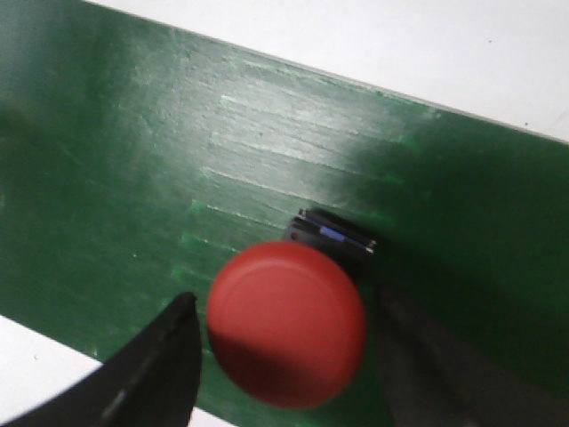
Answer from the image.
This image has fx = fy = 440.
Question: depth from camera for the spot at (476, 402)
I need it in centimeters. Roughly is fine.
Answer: 6

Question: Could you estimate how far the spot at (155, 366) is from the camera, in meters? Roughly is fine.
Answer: 0.08

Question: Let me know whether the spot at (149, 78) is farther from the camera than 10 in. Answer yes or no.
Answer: No

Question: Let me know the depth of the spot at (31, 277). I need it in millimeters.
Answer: 204

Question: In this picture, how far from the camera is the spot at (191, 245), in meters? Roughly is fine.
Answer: 0.19

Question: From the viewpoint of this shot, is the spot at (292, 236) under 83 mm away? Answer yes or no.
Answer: No

